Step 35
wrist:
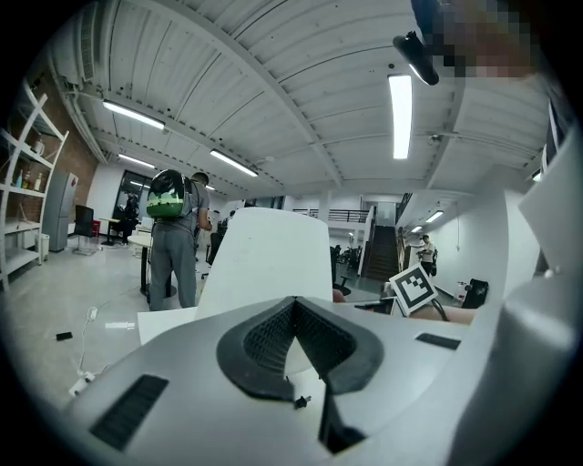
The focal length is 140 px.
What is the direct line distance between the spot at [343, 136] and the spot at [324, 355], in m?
approximately 2.60 m
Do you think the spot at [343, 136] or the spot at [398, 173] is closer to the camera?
the spot at [343, 136]
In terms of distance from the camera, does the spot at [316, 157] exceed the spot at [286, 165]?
nope
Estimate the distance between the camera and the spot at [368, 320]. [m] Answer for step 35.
approximately 0.07 m
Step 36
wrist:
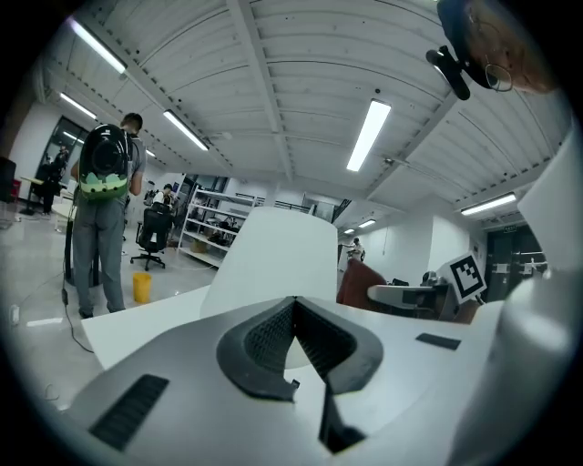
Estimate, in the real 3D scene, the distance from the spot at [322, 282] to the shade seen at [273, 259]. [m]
approximately 0.06 m
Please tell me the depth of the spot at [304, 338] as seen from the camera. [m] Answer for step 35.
approximately 0.09 m
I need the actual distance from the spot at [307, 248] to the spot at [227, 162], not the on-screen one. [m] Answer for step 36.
approximately 4.34 m
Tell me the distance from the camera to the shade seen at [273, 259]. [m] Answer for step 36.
approximately 0.15 m
